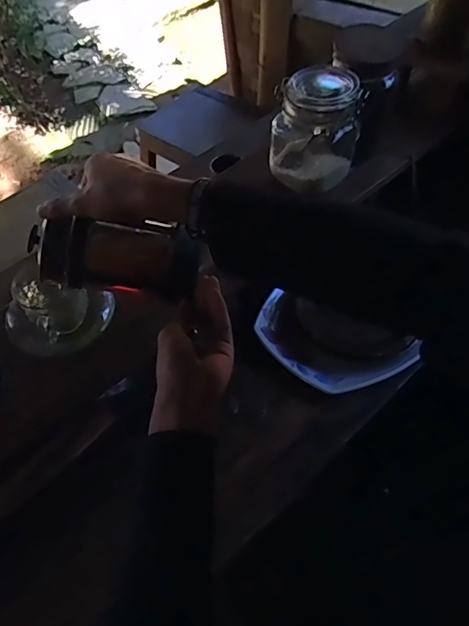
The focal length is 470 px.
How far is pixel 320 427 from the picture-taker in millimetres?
668

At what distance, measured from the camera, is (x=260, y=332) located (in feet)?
2.422

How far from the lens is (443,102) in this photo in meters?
0.872

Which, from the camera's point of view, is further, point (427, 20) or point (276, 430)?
point (427, 20)

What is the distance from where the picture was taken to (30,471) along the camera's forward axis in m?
0.584

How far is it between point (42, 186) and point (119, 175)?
0.934 meters

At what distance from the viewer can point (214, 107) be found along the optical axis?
4.682 ft

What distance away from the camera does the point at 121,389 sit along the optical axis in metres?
0.693

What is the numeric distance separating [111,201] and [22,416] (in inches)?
13.69

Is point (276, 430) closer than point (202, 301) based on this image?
No

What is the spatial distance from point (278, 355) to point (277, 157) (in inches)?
11.90

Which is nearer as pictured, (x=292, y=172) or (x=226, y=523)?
(x=226, y=523)

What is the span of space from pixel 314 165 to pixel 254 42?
921 mm

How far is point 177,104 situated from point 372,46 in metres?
0.915

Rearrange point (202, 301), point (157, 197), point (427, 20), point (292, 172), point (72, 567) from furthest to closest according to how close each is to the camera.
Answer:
point (427, 20) → point (292, 172) → point (72, 567) → point (202, 301) → point (157, 197)

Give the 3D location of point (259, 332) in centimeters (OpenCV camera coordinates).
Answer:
(3.6, 3.2, 73.8)

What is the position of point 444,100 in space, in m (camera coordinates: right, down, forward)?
(0.364, -0.373, 0.871)

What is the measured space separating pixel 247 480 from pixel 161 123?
1152 mm

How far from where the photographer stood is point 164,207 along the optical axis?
39.5 cm

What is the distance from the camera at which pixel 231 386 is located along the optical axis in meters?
0.684

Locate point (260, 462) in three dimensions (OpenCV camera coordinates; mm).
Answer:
(33, 202, 632)

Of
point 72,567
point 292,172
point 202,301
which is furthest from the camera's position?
point 292,172

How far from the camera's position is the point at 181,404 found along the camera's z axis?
406 mm
